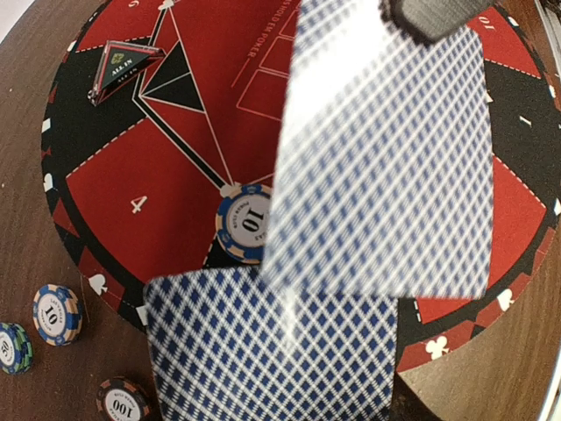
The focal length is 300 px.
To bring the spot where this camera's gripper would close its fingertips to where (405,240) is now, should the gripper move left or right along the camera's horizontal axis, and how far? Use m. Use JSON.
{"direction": "right", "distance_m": 0.023}

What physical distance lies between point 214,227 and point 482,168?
138mm

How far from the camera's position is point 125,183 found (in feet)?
0.566

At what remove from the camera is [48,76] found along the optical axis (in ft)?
0.660

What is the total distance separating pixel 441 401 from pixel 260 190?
170 millimetres

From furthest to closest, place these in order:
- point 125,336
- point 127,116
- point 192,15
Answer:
1. point 192,15
2. point 127,116
3. point 125,336

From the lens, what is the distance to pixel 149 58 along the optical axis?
18.8 cm

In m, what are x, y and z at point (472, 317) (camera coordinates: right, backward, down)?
(0.114, -0.152, 0.061)

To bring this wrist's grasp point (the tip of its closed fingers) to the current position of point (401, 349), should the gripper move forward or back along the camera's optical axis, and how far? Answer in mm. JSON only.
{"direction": "forward", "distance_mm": 57}

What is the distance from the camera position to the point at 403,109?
0.062 m

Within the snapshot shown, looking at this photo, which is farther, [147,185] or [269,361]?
[147,185]

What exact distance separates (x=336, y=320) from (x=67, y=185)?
0.209 m

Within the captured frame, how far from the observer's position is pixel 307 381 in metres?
0.061

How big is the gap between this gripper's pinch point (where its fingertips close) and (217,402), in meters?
0.044

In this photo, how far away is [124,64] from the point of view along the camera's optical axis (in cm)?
18.7

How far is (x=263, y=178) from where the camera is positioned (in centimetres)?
17.2

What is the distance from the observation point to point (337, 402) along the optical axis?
2.42 inches

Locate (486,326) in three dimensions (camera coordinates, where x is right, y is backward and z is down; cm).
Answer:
(12.6, -15.1, 6.8)

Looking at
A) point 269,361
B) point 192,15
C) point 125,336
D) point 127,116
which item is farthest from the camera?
point 192,15

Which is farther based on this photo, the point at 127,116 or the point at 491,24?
the point at 491,24

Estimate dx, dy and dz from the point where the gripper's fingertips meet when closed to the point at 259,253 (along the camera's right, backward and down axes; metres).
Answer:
(-0.016, -0.056, -0.035)

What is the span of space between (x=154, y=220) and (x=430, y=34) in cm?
16.7

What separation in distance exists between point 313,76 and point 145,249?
0.485ft

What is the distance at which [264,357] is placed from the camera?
2.32 inches

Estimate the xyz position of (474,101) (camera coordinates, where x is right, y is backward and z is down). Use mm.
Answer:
(53, -68, -34)

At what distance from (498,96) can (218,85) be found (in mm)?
221
